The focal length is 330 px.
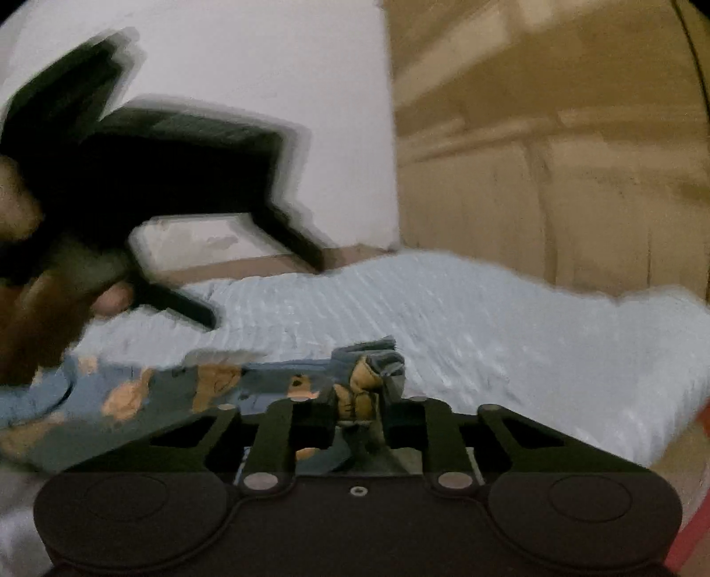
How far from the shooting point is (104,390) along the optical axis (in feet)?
0.789

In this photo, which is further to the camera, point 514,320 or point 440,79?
point 440,79

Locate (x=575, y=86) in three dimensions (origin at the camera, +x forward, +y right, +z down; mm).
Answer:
(421, 412, -414)

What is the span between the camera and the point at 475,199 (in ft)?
2.844

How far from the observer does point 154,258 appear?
1.287m

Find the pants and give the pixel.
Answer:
(364,391)

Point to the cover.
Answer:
(510, 337)

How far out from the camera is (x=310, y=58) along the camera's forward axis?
1201mm

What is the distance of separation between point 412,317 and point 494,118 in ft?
2.086

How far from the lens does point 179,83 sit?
1091mm

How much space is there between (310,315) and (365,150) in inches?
46.93

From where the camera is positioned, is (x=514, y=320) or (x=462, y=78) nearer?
(x=514, y=320)

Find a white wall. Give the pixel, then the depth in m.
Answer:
(266, 89), 1.206 m

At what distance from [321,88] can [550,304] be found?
1386 millimetres

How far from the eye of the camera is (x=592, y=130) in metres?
0.425

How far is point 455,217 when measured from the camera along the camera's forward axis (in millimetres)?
993

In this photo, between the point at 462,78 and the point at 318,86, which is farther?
the point at 318,86

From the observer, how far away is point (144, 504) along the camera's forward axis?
4.1cm

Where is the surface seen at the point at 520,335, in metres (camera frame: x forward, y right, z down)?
(0.302, 0.161, 0.030)

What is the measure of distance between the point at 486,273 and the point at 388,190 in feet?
3.446
